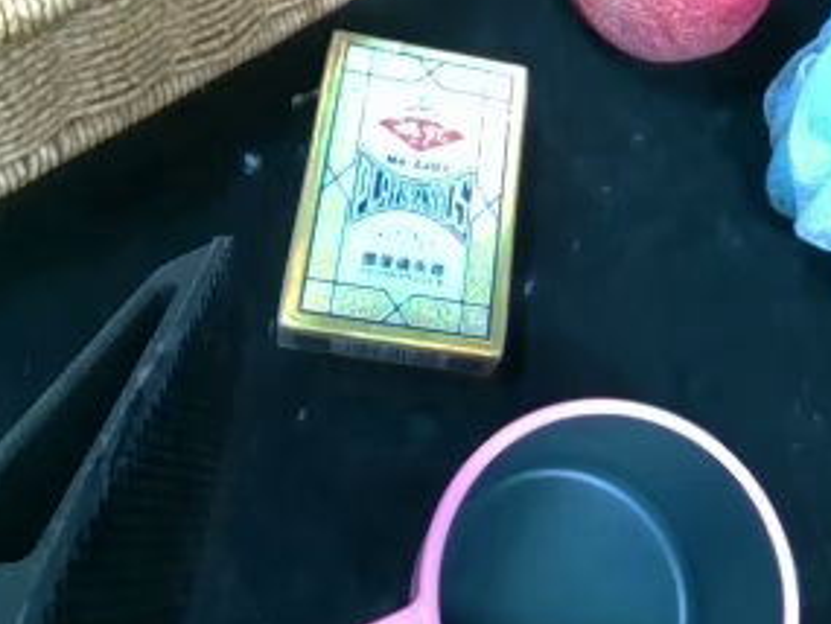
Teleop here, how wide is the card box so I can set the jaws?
Around 6.0 cm
